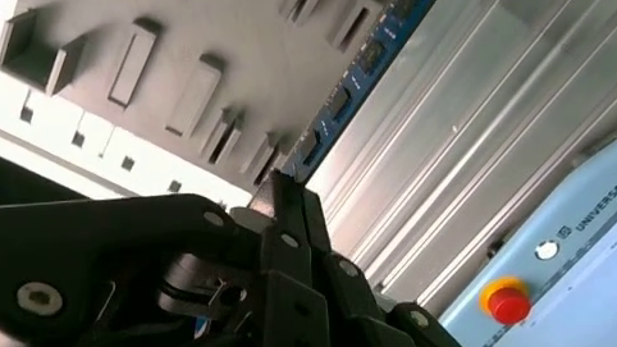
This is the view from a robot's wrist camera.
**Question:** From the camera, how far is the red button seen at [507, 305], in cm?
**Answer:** 38.3

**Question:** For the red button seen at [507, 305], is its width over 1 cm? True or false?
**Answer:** true

